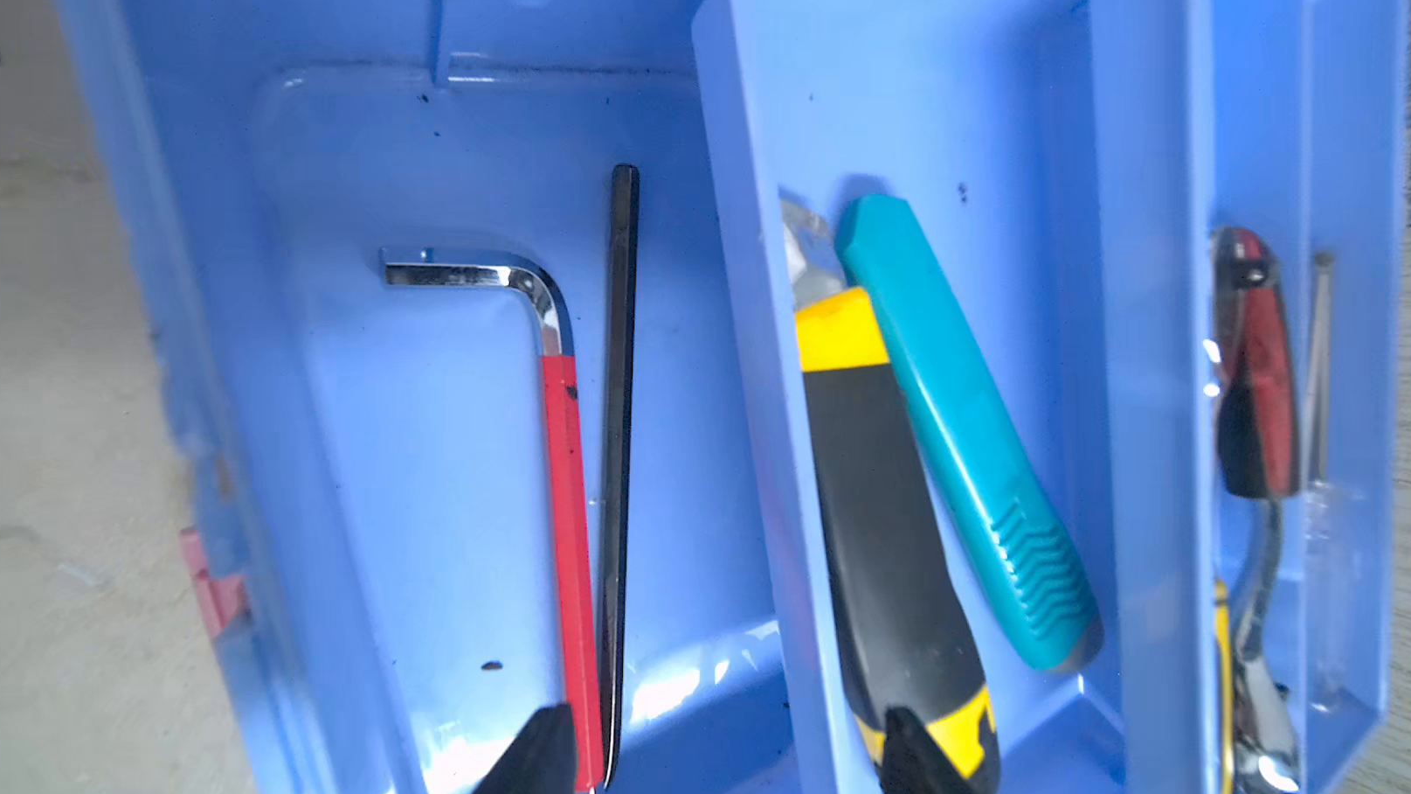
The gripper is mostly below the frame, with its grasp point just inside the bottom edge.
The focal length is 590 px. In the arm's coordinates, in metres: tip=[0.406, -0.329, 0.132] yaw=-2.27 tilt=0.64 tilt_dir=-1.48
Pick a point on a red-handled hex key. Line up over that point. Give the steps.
Red-handled hex key: at (570, 537)
Spot straight below the gripper: (567, 570)
Error right in the image ≈ 0.001 m
Error up in the image ≈ 0.010 m
Image right, in the arm's axes = (cos(yaw), sin(yaw)) = (cos(-2.27), sin(-2.27)) = (-0.644, -0.765)
Image up, in the arm's axes = (-sin(yaw), cos(yaw)) = (0.765, -0.644)
Move = error right × image right + error up × image up = 0.001 × (-0.644, -0.765) + 0.010 × (0.765, -0.644) = (0.007, -0.007) m
Goal = tip + move = (0.406, -0.329) + (0.007, -0.007) = (0.413, -0.336) m
Distance to move = √(0.007² + (-0.007)²) = 0.010 m
Lined up already (within 0.02 m)? 0.010 < 0.02, so yes
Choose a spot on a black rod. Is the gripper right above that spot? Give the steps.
Black rod: at (619, 445)
Spot straight below the gripper: (567, 570)
Error right in the image ≈ 0.017 m
Error up in the image ≈ 0.037 m
Image right, in the arm's axes = (cos(yaw), sin(yaw)) = (cos(-2.27), sin(-2.27)) = (-0.644, -0.765)
Image up, in the arm's axes = (-sin(yaw), cos(yaw)) = (0.765, -0.644)
Move = error right × image right + error up × image up = 0.017 × (-0.644, -0.765) + 0.037 × (0.765, -0.644) = (0.017, -0.037) m
Goal = tip + move = (0.406, -0.329) + (0.017, -0.037) = (0.423, -0.366) m
Distance to move = √(0.017² + (-0.037)²) = 0.041 m
Lined up (within 0.02 m)? 0.041 ≥ 0.02, so no
